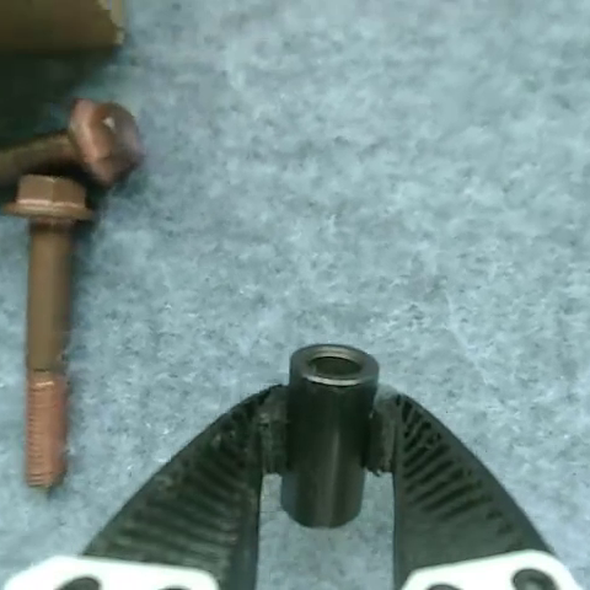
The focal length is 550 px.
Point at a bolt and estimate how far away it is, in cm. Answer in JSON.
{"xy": [51, 202], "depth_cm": 12.6}
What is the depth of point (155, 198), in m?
0.14
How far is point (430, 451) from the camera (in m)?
0.10
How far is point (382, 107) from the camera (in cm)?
14.0
